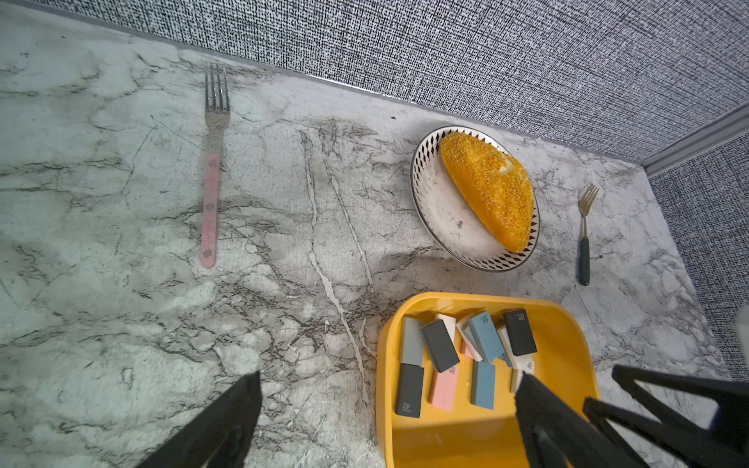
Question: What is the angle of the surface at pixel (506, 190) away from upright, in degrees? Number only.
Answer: 69

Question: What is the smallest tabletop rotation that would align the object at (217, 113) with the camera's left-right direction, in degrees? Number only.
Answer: 81

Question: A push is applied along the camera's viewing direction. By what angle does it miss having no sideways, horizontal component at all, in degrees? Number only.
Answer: 27

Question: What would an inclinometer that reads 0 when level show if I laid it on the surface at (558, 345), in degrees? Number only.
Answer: 82

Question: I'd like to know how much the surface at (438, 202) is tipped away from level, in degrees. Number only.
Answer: 1

